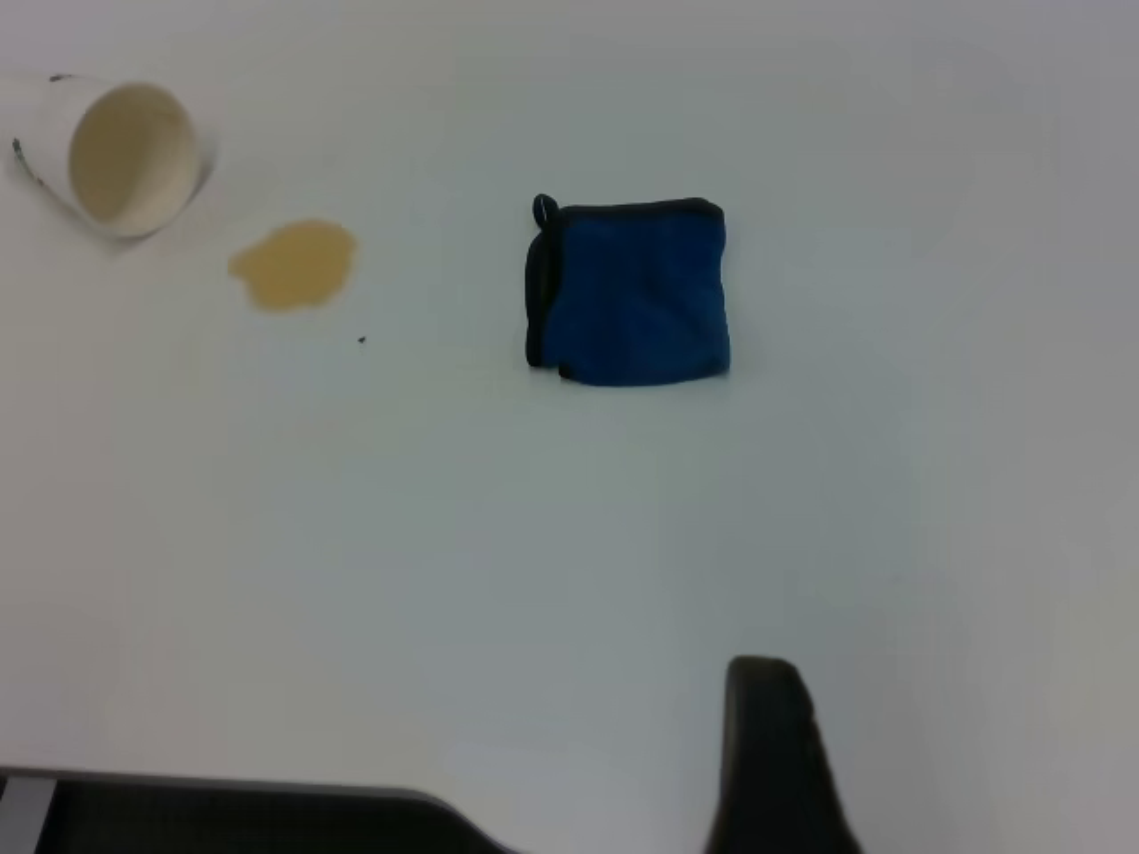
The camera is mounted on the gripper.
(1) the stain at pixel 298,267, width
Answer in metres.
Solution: 0.071 m
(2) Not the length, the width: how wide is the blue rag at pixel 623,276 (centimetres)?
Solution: 10.8 cm
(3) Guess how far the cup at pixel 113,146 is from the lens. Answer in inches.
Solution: 25.1 in
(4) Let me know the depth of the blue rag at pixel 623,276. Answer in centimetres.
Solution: 59.7 cm
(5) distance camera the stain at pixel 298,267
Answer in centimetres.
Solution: 64.0 cm
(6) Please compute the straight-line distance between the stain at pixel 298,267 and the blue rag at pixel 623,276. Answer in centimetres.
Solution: 19.5 cm
